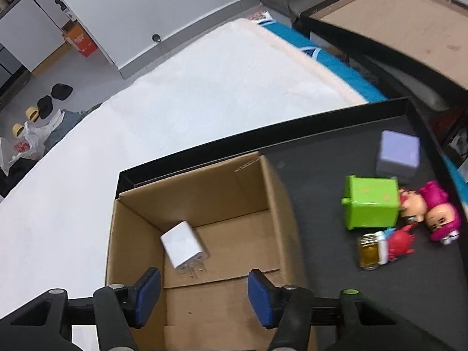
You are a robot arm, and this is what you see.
**Question:** Reading the objects left to right like words in a sentence, does the white plug charger come before or after the lilac cube at pixel (x=398, y=153)?
**Answer:** before

**Question:** Slicing the image top to bottom at a point between the lilac cube at pixel (x=398, y=153) and the white plug charger, would the white plug charger be in the left or right half?
**Answer:** left

**Question:** Someone directly behind the camera, looking where it looks, wants to face the white cloth at pixel (x=158, y=110). Should they turn right or left?
**Answer:** left

